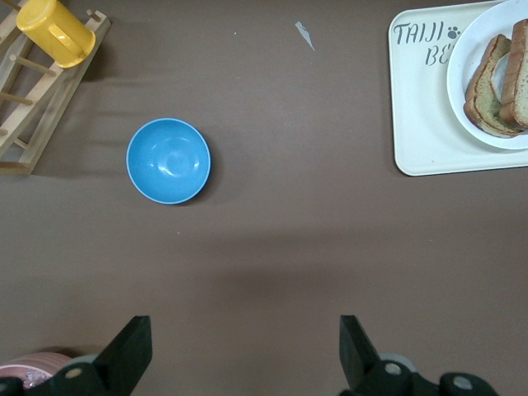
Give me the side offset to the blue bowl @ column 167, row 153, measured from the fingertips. 6.2 inches left.
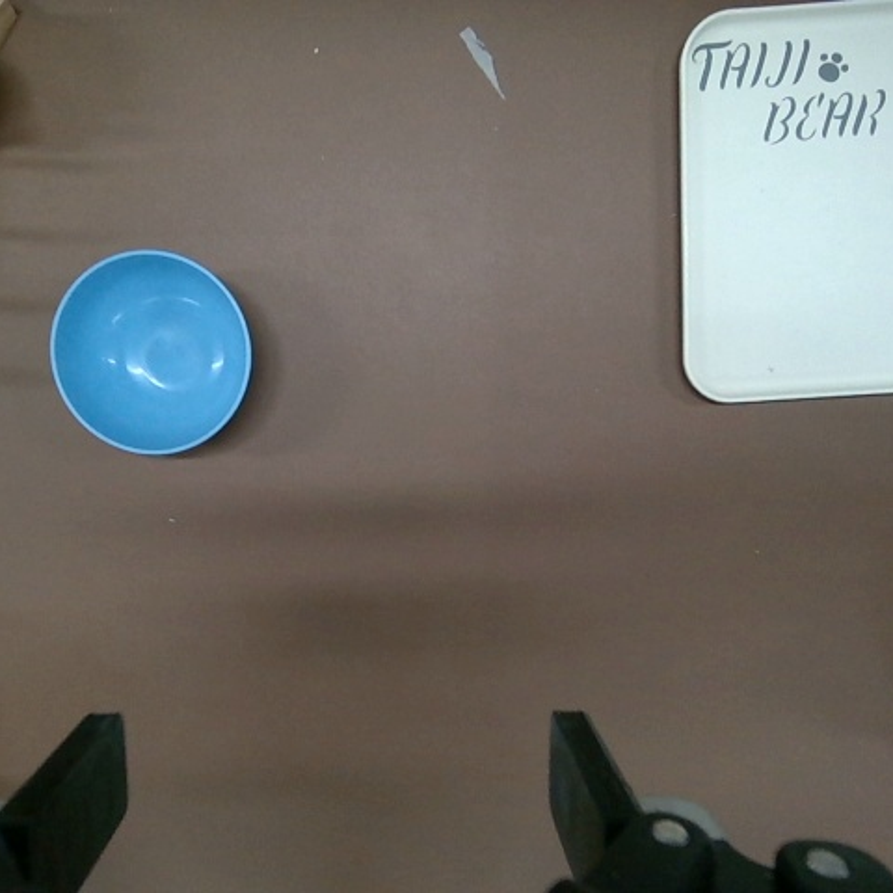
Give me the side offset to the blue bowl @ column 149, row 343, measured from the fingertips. 6.2 inches left.
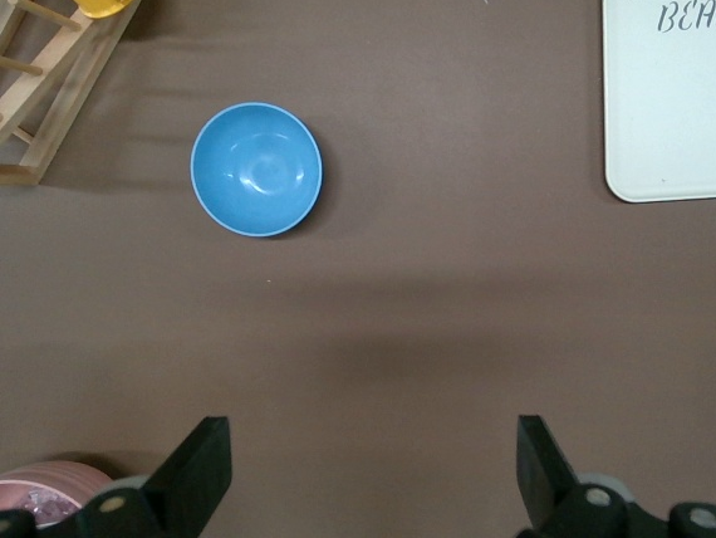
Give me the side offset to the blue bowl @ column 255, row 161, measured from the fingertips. 6.0 inches left.
